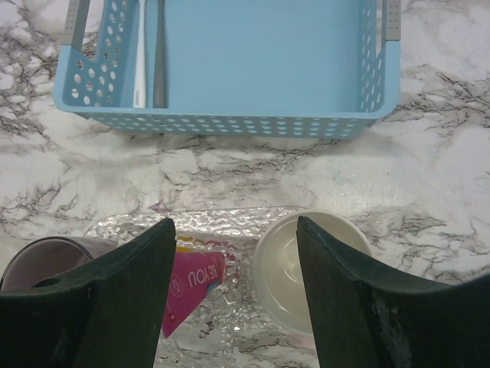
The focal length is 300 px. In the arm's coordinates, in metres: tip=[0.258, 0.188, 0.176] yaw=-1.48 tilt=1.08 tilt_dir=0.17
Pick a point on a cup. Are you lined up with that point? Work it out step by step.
Cup: pixel (276, 267)
Spot straight below the gripper: (267, 237)
Error right in the picture ≈ 0.015 m
Error up in the picture ≈ -0.025 m
Picture right, in the arm's axes = (cos(yaw), sin(yaw)) = (cos(-1.48), sin(-1.48)) = (0.091, -0.996)
Picture up, in the arm's axes = (-sin(yaw), cos(yaw)) = (0.996, 0.091)
Move = error right * picture right + error up * picture up = 0.015 * (0.091, -0.996) + (-0.025) * (0.996, 0.091) = (-0.024, -0.017) m
Goal = tip + move = (0.258, 0.188) + (-0.024, -0.017) = (0.234, 0.171) m
Distance to move = sqrt((-0.024)^2 + (-0.017)^2) = 0.029 m
Lined up (within 0.02 m)? 0.029 >= 0.02, so no
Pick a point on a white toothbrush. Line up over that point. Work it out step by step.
White toothbrush: pixel (140, 76)
Spot straight below the gripper: (267, 237)
Error right in the picture ≈ -0.141 m
Error up in the picture ≈ 0.185 m
Picture right, in the arm's axes = (cos(yaw), sin(yaw)) = (cos(-1.48), sin(-1.48)) = (0.091, -0.996)
Picture up, in the arm's axes = (-sin(yaw), cos(yaw)) = (0.996, 0.091)
Move = error right * picture right + error up * picture up = -0.141 * (0.091, -0.996) + 0.185 * (0.996, 0.091) = (0.171, 0.157) m
Goal = tip + move = (0.258, 0.188) + (0.171, 0.157) = (0.429, 0.345) m
Distance to move = sqrt(0.171^2 + 0.157^2) = 0.232 m
Already lined up (within 0.02 m)? 0.232 >= 0.02, so no
